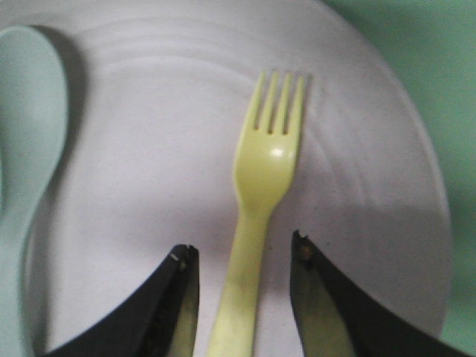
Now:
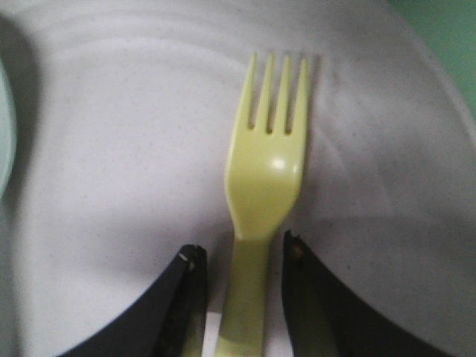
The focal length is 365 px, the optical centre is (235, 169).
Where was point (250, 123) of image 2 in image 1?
[255, 125]
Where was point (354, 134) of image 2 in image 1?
[335, 136]
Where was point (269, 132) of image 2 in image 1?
[270, 132]
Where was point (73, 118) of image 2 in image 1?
[112, 118]
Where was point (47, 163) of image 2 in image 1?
[87, 153]
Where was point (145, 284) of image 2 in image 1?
[162, 257]
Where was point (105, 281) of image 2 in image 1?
[128, 255]
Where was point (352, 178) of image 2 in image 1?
[334, 171]
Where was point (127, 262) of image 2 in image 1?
[148, 239]
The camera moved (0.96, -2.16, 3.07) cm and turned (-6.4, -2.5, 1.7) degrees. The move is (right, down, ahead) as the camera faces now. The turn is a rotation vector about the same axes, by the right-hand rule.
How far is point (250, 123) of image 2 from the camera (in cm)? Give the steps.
In image 1: (255, 125)
Lens distortion: small
With the camera's turn undone = (255, 125) rotated by (6.4, 2.5, -1.7) degrees = (270, 82)
Shift in y = 82 - 123 = -41 px
Pixels from centre = 82 - 169 = -87 px
Depth = (focal length · move down - pixels from centre · move ahead) / shift = (365 · (-2.16) - (-87) · 3.07) / (-41) = (-788.4 - (-267.09)) / (-41) = -521.31 / (-41) = 12.7 cm
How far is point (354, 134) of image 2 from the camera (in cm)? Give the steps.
In image 1: (335, 136)
Lens distortion: small
With the camera's turn undone = (335, 136) rotated by (6.4, 2.5, -1.7) degrees = (353, 90)
Shift in y = 90 - 134 = -44 px
Pixels from centre = 90 - 169 = -79 px
Depth = (focal length · move down - pixels from centre · move ahead) / shift = (365 · (-2.16) - (-79) · 3.07) / (-44) = (-788.4 - (-242.53)) / (-44) = -545.87 / (-44) = 12.4 cm
